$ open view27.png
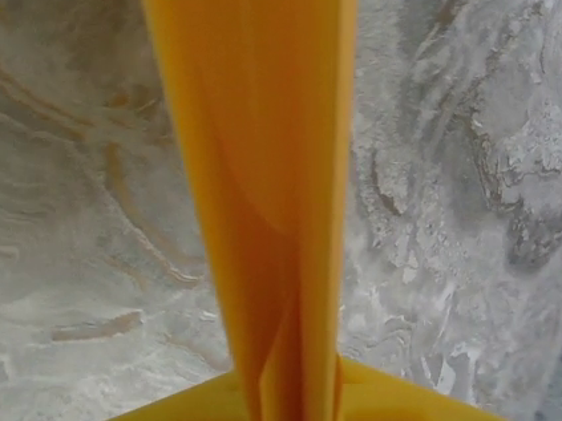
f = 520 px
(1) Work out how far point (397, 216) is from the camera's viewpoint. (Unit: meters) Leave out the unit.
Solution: 0.223
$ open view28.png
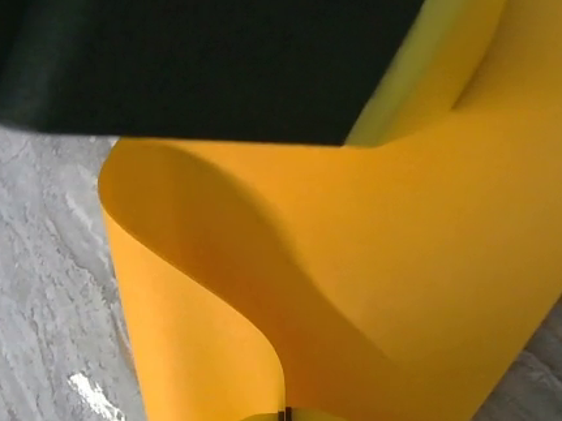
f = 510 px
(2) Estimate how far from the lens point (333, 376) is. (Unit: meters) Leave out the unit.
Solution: 0.098
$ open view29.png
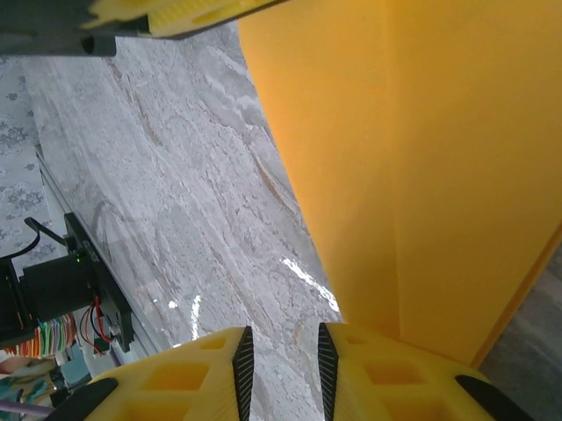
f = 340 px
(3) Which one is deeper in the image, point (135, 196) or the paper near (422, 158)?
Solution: point (135, 196)
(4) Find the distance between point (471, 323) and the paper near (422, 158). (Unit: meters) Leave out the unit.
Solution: 0.036
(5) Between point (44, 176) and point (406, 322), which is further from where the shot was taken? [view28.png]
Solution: point (44, 176)
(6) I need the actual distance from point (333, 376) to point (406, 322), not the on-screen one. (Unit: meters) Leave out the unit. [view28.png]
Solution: 0.019
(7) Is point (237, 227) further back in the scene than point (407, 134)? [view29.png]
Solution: yes
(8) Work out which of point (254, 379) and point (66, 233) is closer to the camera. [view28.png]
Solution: point (254, 379)
